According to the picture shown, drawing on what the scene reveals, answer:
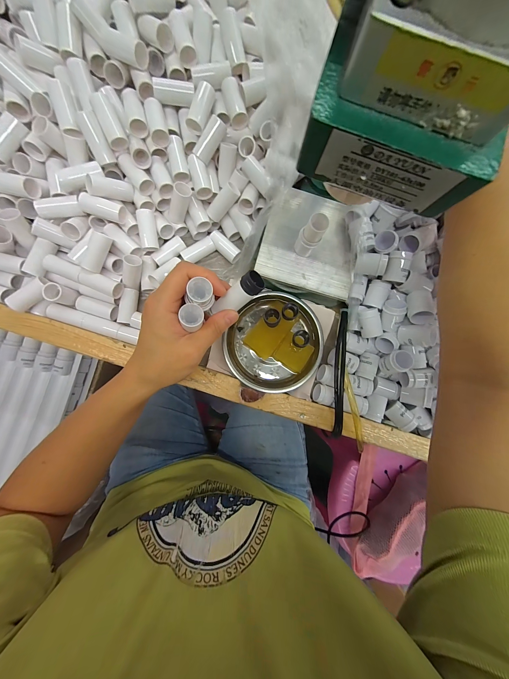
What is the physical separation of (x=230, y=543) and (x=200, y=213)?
14.48 inches

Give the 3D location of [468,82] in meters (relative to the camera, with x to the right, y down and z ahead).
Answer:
(0.084, -0.100, 0.093)

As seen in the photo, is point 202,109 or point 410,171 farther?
point 202,109

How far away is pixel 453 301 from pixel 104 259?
37.5cm

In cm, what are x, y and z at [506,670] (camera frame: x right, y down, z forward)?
(12.1, 15.9, 11.4)

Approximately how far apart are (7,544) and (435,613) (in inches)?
12.91

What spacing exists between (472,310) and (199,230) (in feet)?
0.988

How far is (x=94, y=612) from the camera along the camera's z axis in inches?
6.67

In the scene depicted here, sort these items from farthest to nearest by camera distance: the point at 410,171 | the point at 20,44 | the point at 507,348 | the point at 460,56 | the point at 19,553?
the point at 20,44 → the point at 19,553 → the point at 507,348 → the point at 410,171 → the point at 460,56

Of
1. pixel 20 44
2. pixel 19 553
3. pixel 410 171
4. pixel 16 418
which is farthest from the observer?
pixel 16 418

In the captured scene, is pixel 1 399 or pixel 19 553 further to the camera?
pixel 1 399

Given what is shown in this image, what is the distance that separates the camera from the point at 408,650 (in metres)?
0.130

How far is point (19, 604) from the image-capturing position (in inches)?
7.07

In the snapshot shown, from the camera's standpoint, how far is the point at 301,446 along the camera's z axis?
1.465 feet

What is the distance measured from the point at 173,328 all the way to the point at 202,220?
0.174 meters

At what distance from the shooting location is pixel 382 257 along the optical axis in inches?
11.05

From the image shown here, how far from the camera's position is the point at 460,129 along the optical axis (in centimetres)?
10.7

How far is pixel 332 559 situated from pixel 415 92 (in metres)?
0.290

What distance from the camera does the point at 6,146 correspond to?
0.827ft

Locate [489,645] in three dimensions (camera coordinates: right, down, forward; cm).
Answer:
(12.0, 15.6, 12.1)

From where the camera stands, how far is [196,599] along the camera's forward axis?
194mm

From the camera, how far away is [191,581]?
0.206 metres

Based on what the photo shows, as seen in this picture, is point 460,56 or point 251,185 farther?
point 251,185
